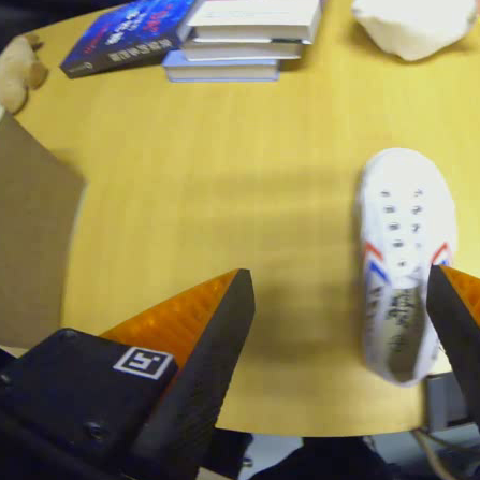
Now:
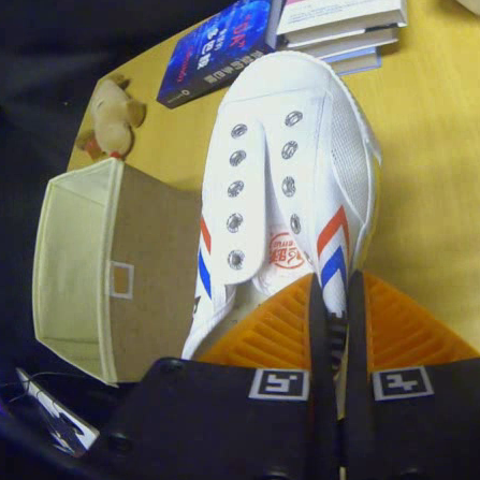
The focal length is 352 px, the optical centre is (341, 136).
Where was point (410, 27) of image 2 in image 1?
[315, 48]
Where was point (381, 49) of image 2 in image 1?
[282, 64]
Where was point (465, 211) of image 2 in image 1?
[317, 232]
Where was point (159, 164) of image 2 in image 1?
[44, 130]
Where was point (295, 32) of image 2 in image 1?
[206, 28]
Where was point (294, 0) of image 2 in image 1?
out of view
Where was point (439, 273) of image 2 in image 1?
[279, 291]
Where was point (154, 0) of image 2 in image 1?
out of view
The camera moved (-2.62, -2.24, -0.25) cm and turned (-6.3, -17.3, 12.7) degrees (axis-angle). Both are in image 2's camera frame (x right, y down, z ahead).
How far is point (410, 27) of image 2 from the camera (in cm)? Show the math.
Same point in image 1: (315, 48)
Lens distortion: too large to triangulate
Estimated depth ≈ 48.1 cm
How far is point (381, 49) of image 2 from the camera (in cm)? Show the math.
Same point in image 1: (282, 64)
Lens distortion: too large to triangulate
Estimated depth ≈ 47.8 cm
